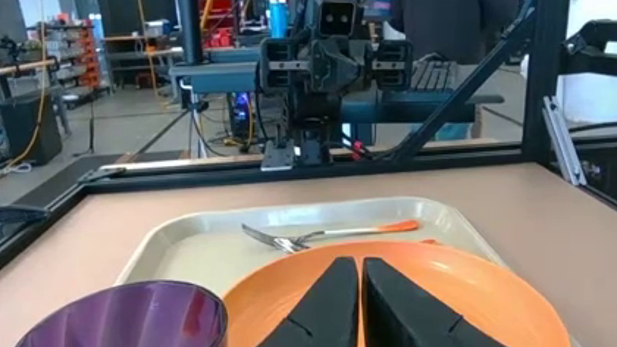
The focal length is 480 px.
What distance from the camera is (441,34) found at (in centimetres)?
162.4

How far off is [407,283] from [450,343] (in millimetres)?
24

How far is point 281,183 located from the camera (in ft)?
2.487

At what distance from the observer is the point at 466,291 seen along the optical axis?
1.300 ft

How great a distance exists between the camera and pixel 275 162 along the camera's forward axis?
79.2 cm

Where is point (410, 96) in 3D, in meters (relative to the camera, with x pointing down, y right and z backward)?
(-0.161, 0.214, -1.003)

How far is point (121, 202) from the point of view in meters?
0.738

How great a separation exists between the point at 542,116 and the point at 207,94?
79.7cm

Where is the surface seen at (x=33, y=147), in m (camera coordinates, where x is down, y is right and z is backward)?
(-0.212, -2.295, -3.988)

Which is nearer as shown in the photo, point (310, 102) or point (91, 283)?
point (91, 283)

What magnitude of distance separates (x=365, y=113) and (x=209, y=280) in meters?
0.657

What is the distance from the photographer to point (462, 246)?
19.81 inches

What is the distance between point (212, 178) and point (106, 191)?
0.177 metres

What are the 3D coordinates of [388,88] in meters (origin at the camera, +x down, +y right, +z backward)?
(-0.105, 0.100, -0.598)

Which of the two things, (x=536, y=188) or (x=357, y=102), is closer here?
(x=536, y=188)

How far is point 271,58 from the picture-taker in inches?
22.55

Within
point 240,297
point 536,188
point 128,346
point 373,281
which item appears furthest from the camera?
point 536,188

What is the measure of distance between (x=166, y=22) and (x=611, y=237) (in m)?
5.033

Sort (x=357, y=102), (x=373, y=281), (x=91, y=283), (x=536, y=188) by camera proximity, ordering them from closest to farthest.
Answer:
(x=373, y=281) → (x=91, y=283) → (x=536, y=188) → (x=357, y=102)

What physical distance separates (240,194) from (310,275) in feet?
1.032

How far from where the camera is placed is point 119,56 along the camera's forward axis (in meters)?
4.931

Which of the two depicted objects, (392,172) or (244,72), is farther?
(244,72)

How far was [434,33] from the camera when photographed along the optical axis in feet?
5.345
